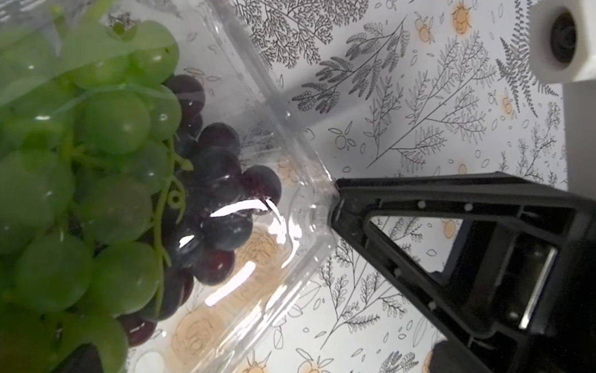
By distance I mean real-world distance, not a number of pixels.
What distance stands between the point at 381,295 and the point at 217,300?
11.1cm

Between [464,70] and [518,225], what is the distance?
0.20m

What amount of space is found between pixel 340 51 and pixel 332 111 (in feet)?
0.12

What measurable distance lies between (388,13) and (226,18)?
0.12 metres

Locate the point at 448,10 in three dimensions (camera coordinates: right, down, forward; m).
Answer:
(0.111, -0.124, 0.286)

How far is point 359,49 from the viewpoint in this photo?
238 millimetres

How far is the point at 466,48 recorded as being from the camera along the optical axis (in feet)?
0.98

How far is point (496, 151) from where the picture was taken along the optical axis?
1.053 feet

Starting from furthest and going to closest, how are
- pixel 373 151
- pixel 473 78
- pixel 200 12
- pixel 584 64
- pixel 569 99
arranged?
pixel 473 78 → pixel 373 151 → pixel 200 12 → pixel 569 99 → pixel 584 64

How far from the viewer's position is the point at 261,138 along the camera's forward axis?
0.660 ft

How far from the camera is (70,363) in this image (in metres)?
0.08

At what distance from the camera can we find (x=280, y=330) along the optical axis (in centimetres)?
21.3

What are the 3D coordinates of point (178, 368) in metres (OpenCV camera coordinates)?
(-0.057, 0.078, 0.182)

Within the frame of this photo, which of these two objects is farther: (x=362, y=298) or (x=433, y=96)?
(x=433, y=96)

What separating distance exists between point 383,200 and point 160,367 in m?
0.12

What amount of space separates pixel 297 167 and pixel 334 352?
4.06 inches

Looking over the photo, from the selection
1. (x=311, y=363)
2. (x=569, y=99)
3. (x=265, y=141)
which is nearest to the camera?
(x=569, y=99)

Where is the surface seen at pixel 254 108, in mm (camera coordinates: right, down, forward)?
(-24, -40, 198)

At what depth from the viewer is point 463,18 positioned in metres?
0.30

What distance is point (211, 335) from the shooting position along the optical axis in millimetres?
191

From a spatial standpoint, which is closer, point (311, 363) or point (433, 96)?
point (311, 363)

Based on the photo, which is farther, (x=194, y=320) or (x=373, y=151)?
(x=373, y=151)

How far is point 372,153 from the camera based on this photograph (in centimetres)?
24.7
